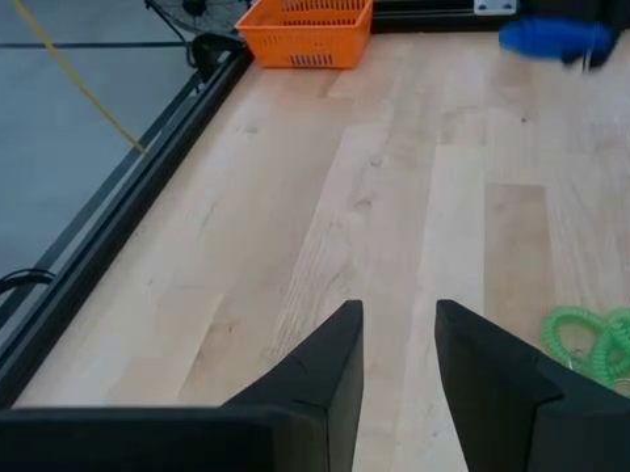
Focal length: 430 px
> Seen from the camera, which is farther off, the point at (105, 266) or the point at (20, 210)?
the point at (20, 210)
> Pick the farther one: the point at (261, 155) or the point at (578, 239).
the point at (261, 155)
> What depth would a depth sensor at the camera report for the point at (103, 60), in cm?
287.3 cm
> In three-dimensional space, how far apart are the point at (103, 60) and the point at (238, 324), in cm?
311.7 cm
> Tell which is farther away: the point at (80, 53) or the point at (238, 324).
the point at (80, 53)
